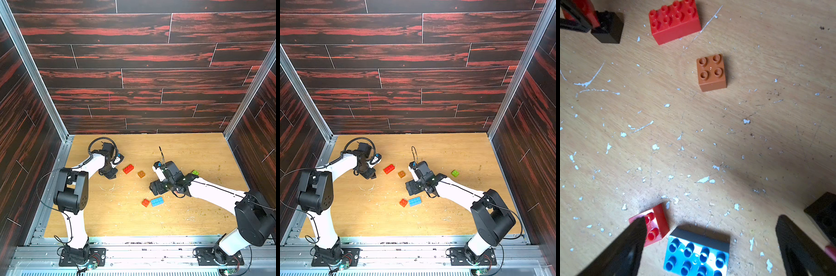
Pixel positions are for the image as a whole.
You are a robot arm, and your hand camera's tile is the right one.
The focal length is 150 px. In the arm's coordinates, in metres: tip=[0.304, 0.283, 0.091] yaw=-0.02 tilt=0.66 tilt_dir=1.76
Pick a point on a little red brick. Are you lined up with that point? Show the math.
Little red brick: pixel (655, 224)
Going straight down, the gripper lands at: (719, 198)
Gap right in the image ≈ -0.067 m
Gap up in the image ≈ -0.024 m
Image right, in the arm's axes = (cos(yaw), sin(yaw)) = (cos(-0.02), sin(-0.02)) = (1.000, -0.020)
Image up, in the arm's axes = (-sin(yaw), cos(yaw)) = (0.020, 1.000)
Move = gap right · image right + gap up · image up = -0.067 · (1.000, -0.020) + (-0.024) · (0.020, 1.000) = (-0.067, -0.023) m
Target = tip + move = (0.304, 0.283) + (-0.067, -0.023) = (0.237, 0.260) m
Length of the move = √((-0.067)² + (-0.023)²) = 0.071 m
Lined up (within 0.02 m)? 0.071 ≥ 0.02, so no
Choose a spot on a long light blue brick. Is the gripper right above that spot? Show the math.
Long light blue brick: pixel (696, 255)
Going straight down, the gripper lands at: (719, 198)
Gap right in the image ≈ -0.021 m
Gap up in the image ≈ -0.048 m
Image right, in the arm's axes = (cos(yaw), sin(yaw)) = (cos(-0.02), sin(-0.02)) = (1.000, -0.020)
Image up, in the arm's axes = (-sin(yaw), cos(yaw)) = (0.020, 1.000)
Move = gap right · image right + gap up · image up = -0.021 · (1.000, -0.020) + (-0.048) · (0.020, 1.000) = (-0.022, -0.048) m
Target = tip + move = (0.304, 0.283) + (-0.022, -0.048) = (0.282, 0.235) m
Length of the move = √((-0.022)² + (-0.048)²) = 0.053 m
Lined up (within 0.02 m)? 0.053 ≥ 0.02, so no
